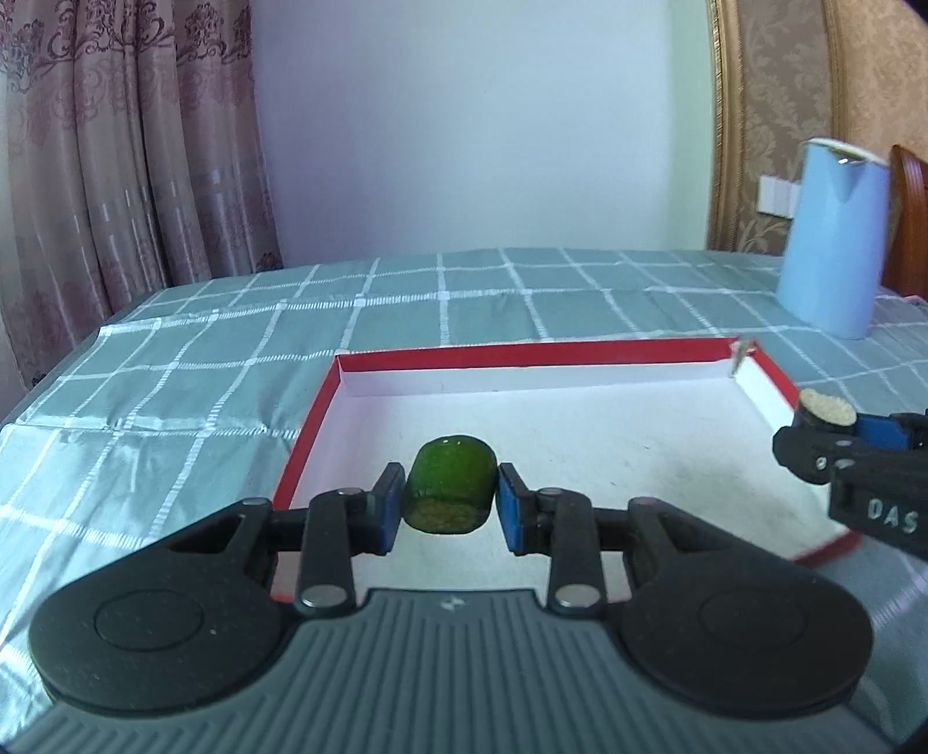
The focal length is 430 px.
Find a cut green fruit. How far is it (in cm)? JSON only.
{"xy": [449, 490], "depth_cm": 13.0}
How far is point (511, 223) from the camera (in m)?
1.078
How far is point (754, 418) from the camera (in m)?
0.259
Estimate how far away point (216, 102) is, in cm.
88.3
